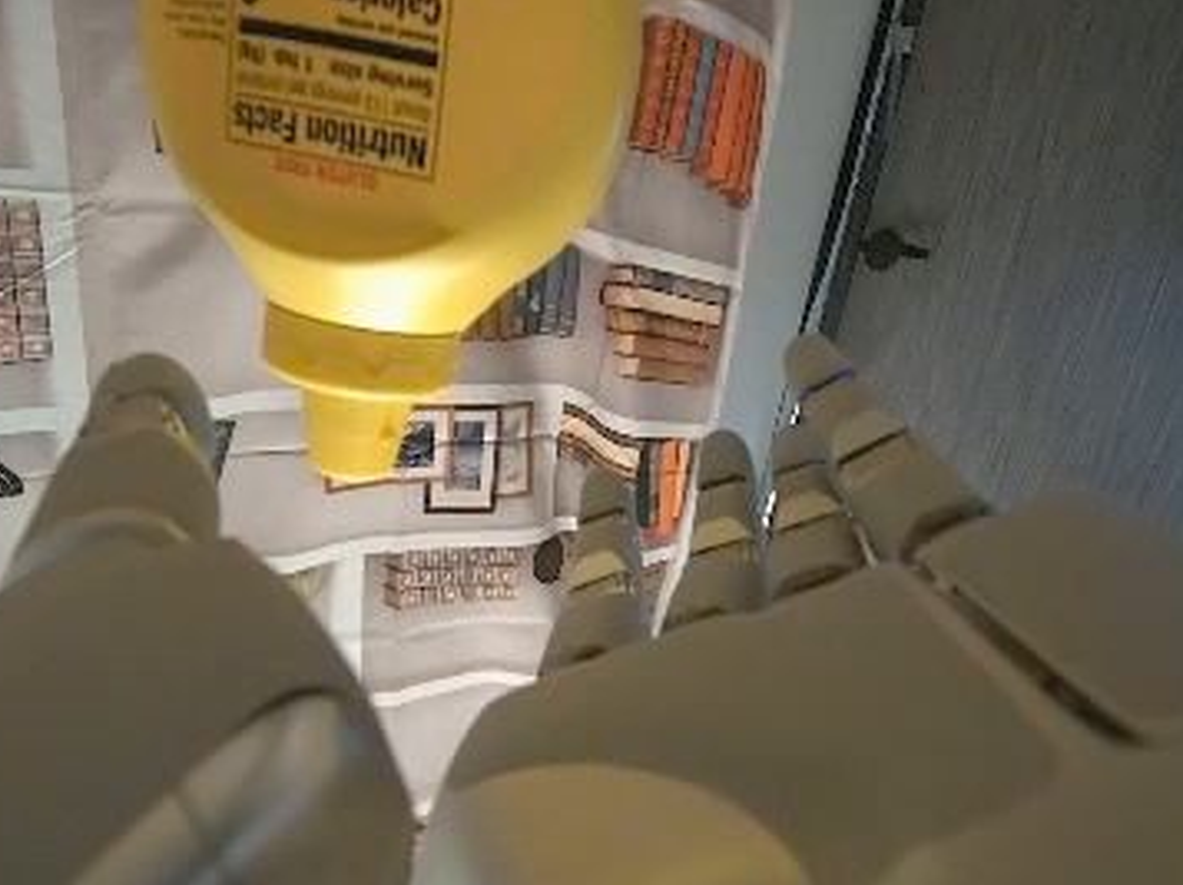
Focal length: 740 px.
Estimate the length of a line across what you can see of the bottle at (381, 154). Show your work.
Real size ≈ 7.9 cm
Endpoints: (173, 154), (618, 154)
Size in the image = 618 - 173 = 445 px
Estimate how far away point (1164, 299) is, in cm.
122.1
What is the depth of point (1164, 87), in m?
1.22
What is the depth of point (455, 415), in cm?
70.4
